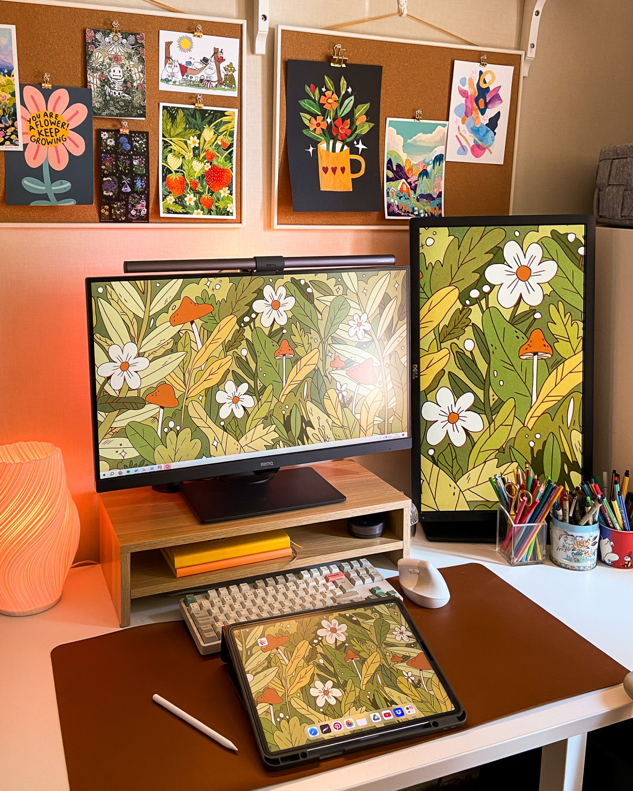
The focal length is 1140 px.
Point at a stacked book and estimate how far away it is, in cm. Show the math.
Location: (227, 552)
Edges: (167, 561), (289, 542)
Apparent size = √((289 - 167)² + (561 - 542)²) = 123 px
Physical size ≈ 21.1 cm
Depth = focal length × physical size / apparent size = 1140 × 21.1 / 123 = 195.6 cm
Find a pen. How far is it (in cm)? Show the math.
Location: (194, 722)
Edges: (152, 695), (236, 750)
Apparent size = √((236 - 152)² + (750 - 695)²) = 100 px
Physical size ≈ 14.4 cm
Depth = focal length × physical size / apparent size = 1140 × 14.4 / 100 = 164.2 cm
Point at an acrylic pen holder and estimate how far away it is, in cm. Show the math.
Location: (520, 539)
Edges: (497, 517), (543, 561)
Apparent size = √((543 - 497)² + (561 - 517)²) = 64 px
Physical size ≈ 11.8 cm
Depth = focal length × physical size / apparent size = 1140 × 11.8 / 64 = 210.2 cm
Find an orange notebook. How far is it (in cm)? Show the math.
Location: (227, 562)
Edges: (172, 568), (292, 553)
Apparent size = √((292 - 172)² + (568 - 553)²) = 121 px
Physical size ≈ 20.7 cm
Depth = focal length × physical size / apparent size = 1140 × 20.7 / 121 = 195.0 cm
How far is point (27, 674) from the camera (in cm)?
175.3
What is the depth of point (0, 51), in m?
1.938
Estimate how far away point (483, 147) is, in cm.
232.5
